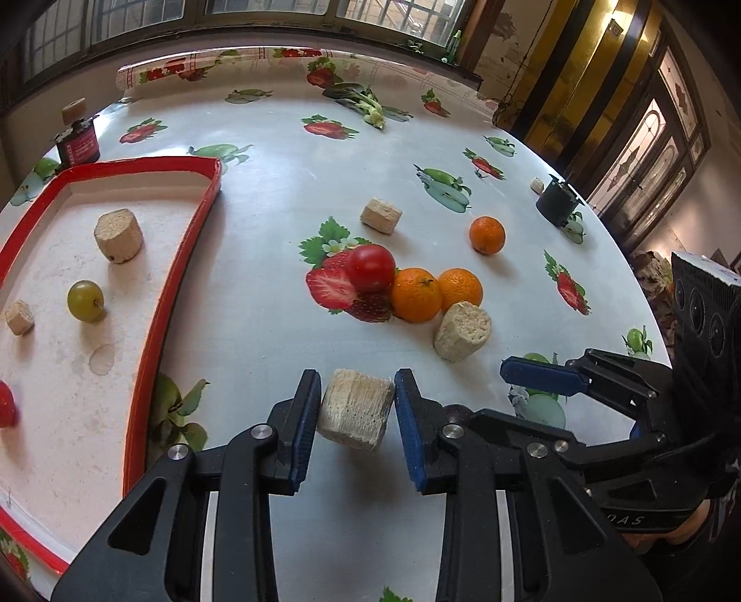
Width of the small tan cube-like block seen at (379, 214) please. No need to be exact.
Approximately 28 mm
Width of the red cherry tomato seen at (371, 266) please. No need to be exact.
Approximately 31 mm
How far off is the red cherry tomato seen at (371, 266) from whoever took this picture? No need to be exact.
Approximately 173 mm
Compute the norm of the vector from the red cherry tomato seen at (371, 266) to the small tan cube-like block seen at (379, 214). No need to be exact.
Approximately 60 mm
